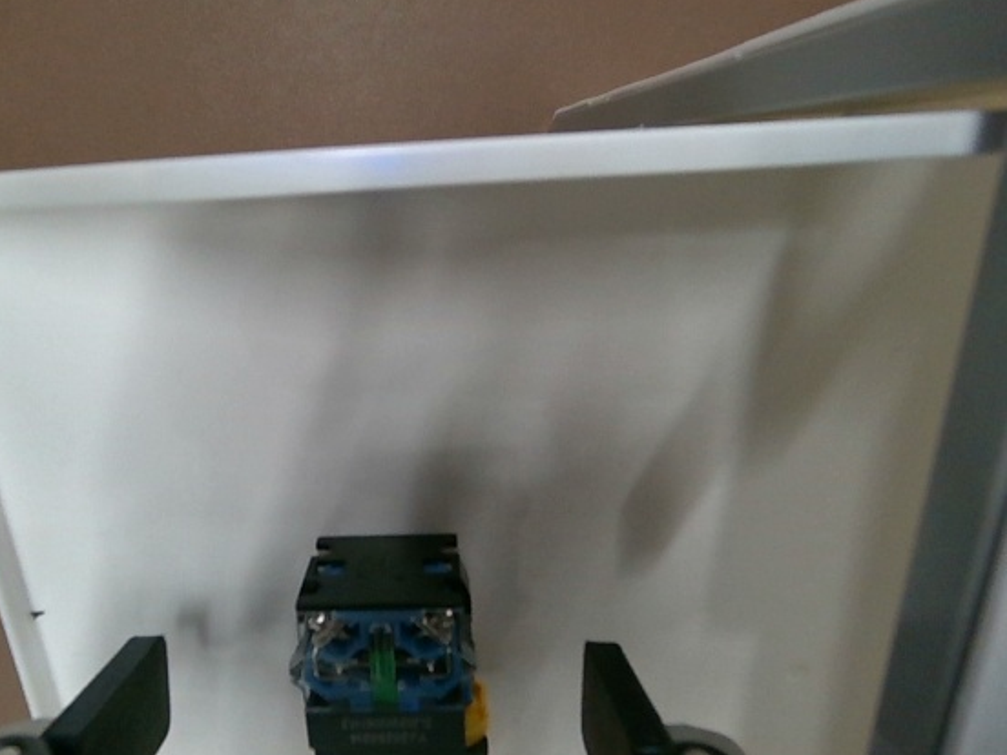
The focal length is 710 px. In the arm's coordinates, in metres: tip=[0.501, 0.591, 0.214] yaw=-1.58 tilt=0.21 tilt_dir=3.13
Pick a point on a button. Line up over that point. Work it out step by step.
Button: at (382, 661)
Going straight down, the gripper lands at: (381, 655)
Error right in the image: about 0.002 m
Error up in the image: about 0.016 m
Image right, in the arm's axes = (cos(yaw), sin(yaw)) = (cos(-1.58), sin(-1.58)) = (-0.009, -1.000)
Image up, in the arm's axes = (-sin(yaw), cos(yaw)) = (1.000, -0.009)
Move = error right * image right + error up * image up = 0.002 * (-0.009, -1.000) + 0.016 * (1.000, -0.009) = (0.016, -0.002) m
Target = tip + move = (0.501, 0.591) + (0.016, -0.002) = (0.517, 0.589) m
Length of the move = sqrt(0.016^2 + (-0.002)^2) = 0.016 m
Lined up to begin with (within 0.02 m)? 0.016 < 0.02, so yes
